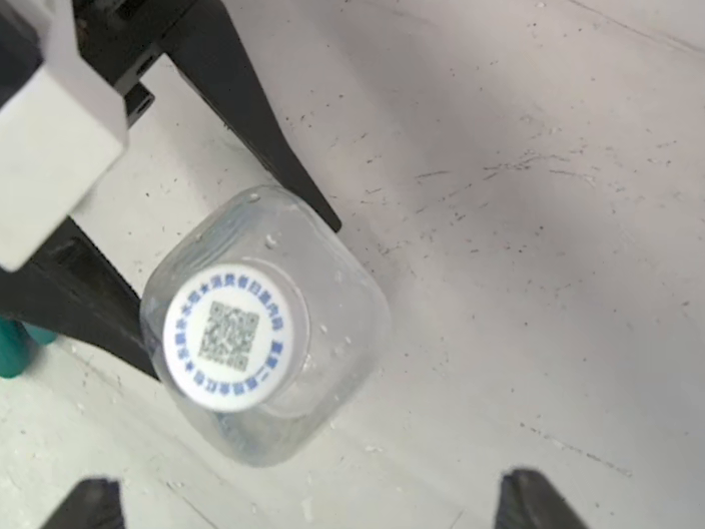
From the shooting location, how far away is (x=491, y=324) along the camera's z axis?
35.9 cm

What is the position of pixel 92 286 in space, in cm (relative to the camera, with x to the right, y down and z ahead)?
(-8.0, 0.5, 20.7)

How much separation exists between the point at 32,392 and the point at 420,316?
19.7 centimetres

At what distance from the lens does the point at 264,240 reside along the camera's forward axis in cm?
19.6

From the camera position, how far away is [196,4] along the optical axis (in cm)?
17.3

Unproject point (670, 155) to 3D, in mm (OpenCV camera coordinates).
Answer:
(172, -58, 376)

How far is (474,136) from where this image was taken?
14.59 inches

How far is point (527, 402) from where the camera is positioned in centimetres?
35.6

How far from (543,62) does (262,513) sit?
26.5 centimetres

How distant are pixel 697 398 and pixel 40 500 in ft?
1.055

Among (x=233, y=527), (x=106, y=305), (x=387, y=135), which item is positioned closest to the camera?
(x=106, y=305)

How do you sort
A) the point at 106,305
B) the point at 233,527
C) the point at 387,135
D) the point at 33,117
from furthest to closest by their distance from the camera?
the point at 387,135 > the point at 233,527 > the point at 106,305 > the point at 33,117

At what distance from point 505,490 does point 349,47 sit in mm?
307

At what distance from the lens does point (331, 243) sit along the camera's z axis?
207mm

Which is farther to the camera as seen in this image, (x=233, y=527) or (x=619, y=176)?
(x=619, y=176)

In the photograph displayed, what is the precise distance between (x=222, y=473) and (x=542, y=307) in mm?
176

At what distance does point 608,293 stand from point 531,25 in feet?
0.470

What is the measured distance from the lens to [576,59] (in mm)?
380

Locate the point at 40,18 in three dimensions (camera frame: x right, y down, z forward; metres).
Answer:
(-0.061, -0.044, 0.121)

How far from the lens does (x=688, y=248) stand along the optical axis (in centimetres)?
37.1

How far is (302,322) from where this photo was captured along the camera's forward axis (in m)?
0.156

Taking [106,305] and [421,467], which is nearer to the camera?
[106,305]
